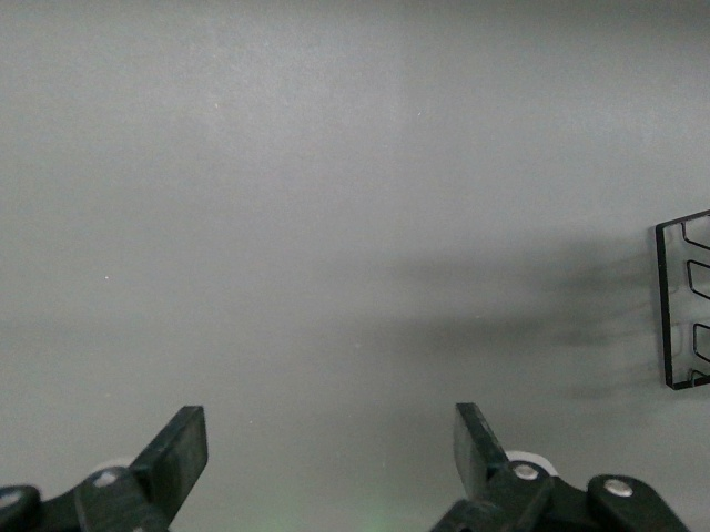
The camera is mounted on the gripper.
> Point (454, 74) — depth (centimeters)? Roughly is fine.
47 centimeters
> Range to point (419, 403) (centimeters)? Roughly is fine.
58 centimeters
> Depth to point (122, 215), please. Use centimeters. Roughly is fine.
51 centimeters
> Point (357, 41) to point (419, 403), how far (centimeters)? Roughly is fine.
45 centimeters
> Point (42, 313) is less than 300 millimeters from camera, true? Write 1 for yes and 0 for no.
0
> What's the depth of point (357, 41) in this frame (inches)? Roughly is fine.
18 inches
